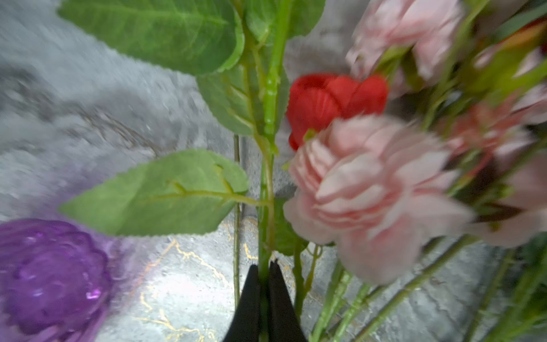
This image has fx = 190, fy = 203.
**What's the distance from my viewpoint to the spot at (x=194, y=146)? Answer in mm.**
168

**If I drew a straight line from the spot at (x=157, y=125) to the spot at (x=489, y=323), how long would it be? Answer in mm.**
334

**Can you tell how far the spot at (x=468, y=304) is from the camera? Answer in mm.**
168

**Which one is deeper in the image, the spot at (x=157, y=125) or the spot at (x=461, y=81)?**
spot at (x=157, y=125)

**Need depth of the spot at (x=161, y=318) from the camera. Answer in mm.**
157

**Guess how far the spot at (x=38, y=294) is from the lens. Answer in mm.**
146

